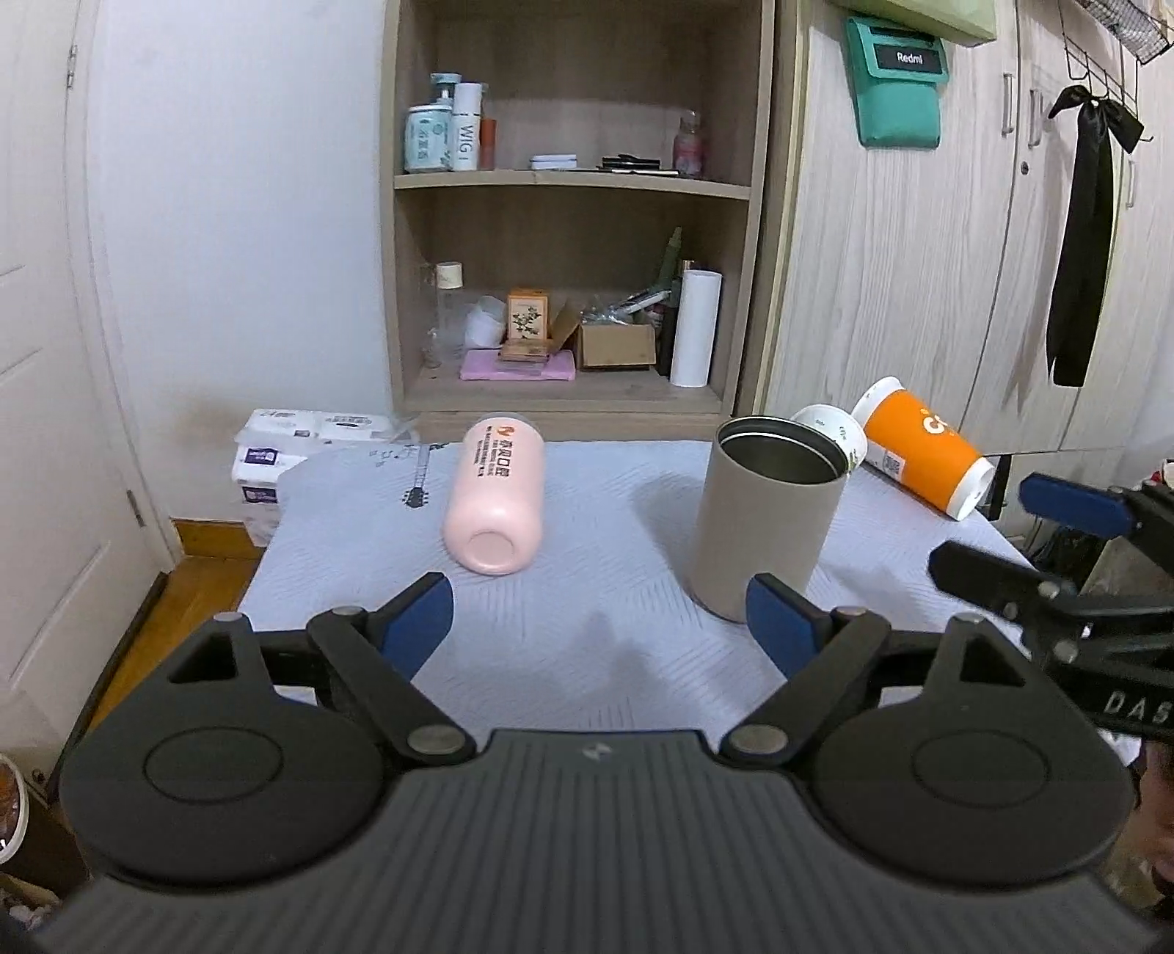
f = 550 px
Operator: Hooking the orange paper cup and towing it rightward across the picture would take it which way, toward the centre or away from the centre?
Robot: away from the centre
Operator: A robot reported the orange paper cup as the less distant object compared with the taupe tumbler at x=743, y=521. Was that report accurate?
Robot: no
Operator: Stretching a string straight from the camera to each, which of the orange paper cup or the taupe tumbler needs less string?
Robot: the taupe tumbler
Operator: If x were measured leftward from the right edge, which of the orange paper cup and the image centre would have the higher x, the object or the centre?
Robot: the centre
